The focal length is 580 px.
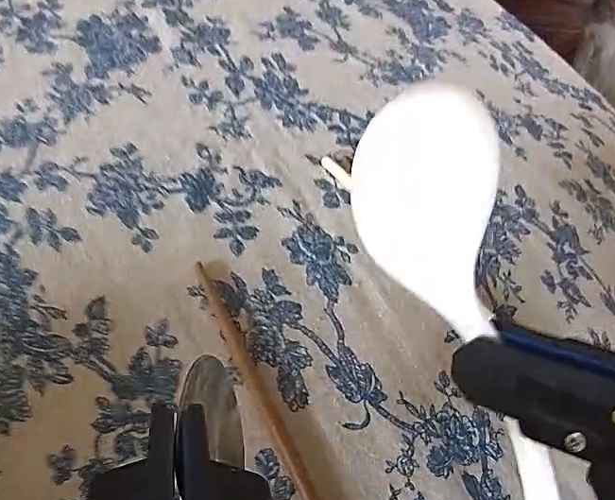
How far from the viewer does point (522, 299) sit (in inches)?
10.19

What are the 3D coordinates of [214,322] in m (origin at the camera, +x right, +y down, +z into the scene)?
(-0.034, 0.027, 0.210)

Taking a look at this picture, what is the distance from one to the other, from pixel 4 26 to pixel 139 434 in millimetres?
265

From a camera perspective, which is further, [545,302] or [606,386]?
[545,302]

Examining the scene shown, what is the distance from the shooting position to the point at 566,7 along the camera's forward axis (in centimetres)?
103.6

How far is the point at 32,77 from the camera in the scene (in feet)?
0.896

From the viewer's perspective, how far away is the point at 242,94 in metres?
0.299

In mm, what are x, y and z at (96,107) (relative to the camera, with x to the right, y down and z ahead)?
(-102, -72, 268)

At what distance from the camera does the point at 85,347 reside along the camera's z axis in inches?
7.46

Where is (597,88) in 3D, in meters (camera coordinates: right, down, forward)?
(0.890, -0.476, 1.545)

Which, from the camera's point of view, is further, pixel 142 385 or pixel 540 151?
pixel 540 151

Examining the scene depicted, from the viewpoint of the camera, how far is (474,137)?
0.142m

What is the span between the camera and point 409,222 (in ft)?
0.492

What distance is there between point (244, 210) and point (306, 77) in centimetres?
11.4

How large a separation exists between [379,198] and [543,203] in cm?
19.3

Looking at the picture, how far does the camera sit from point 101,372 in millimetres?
186

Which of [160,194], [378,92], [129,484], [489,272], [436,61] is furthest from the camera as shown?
[436,61]

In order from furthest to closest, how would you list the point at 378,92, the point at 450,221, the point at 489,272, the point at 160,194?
the point at 378,92 > the point at 489,272 > the point at 160,194 > the point at 450,221

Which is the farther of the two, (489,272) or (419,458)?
(489,272)

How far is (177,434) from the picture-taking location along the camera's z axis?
109 mm

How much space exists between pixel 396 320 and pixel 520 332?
0.091 metres

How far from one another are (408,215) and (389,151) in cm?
1.8

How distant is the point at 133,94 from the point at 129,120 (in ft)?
0.068
